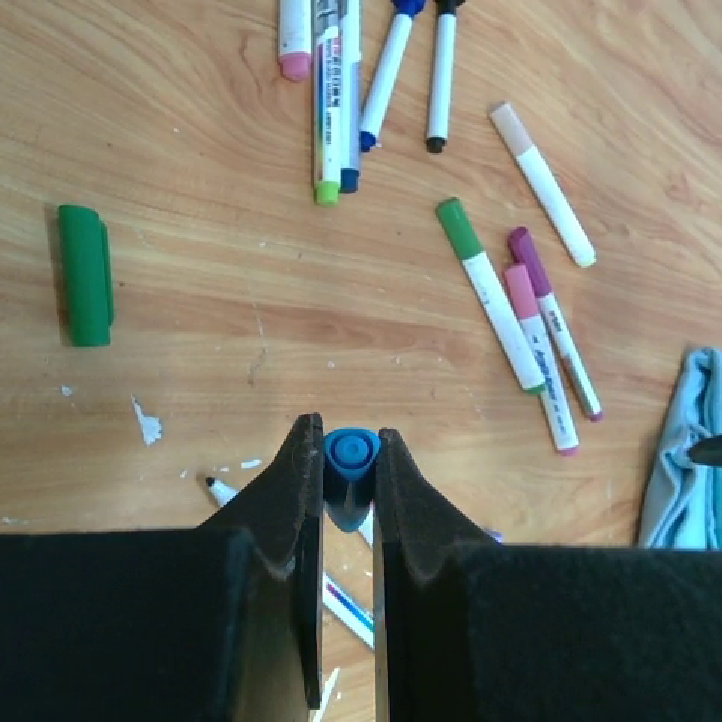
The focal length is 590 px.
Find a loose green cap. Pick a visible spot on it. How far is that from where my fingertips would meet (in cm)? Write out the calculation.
Where the fingertips would meet: pixel (352, 439), depth ≈ 14.9 cm
Loose green cap: pixel (84, 274), depth ≈ 17.3 cm
Ahead = object depth − fingertip depth = 17.3 − 14.9 = 2.4 cm
Right of the fingertips ≈ -7.9 cm
Down from the fingertips ≈ -4.6 cm
Distance = √(ahead² + right² + down²) = √(2.4² + (-7.9)² + (-4.6)²) = 9.5 cm
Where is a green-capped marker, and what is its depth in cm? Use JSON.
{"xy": [497, 309], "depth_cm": 31.1}
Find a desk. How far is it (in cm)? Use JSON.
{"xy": [167, 136], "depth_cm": 20.1}
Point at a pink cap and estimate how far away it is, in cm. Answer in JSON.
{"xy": [522, 288], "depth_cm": 32.8}
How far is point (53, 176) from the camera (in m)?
0.18
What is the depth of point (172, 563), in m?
0.04
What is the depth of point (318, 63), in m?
0.24
